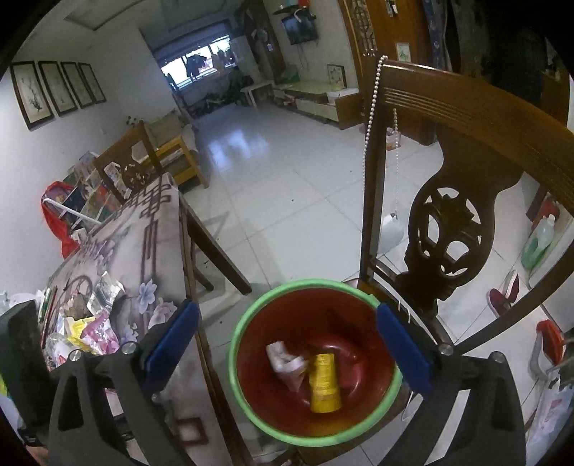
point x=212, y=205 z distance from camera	1.803 meters
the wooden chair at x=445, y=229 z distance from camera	0.287 meters
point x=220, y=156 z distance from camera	2.491 meters
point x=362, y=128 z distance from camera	2.054 meters
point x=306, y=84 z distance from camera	2.534 meters
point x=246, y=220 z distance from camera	1.550 meters
